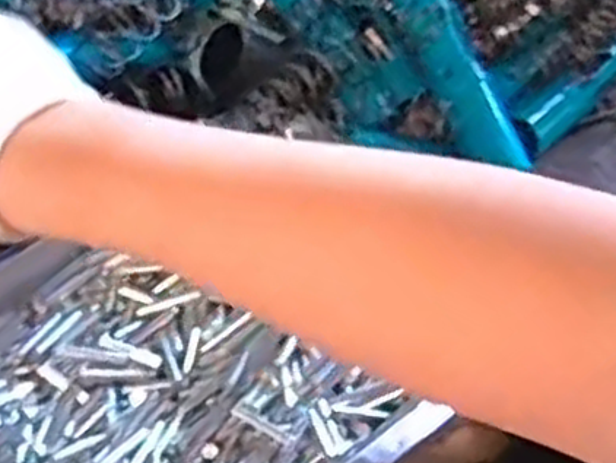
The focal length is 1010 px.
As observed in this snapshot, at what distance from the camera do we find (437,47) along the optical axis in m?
0.52

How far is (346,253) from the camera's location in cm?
30.7

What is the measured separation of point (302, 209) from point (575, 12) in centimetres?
30.2

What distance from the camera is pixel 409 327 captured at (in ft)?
1.01

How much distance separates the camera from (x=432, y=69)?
1.725ft

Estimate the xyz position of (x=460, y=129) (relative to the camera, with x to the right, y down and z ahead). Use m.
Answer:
(0.076, -0.051, 0.513)

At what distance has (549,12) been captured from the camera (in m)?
0.56

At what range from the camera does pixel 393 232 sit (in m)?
0.30

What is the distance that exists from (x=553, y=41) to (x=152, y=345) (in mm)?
280

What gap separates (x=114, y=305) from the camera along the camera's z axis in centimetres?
43.5

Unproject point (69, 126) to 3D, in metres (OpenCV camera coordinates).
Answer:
(-0.077, -0.033, 0.328)

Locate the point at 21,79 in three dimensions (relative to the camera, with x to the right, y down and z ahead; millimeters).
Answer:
(-102, -54, 365)

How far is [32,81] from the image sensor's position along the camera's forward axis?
36.5 centimetres

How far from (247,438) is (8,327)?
11.1cm

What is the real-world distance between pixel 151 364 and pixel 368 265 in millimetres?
146

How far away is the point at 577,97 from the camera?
56.9cm
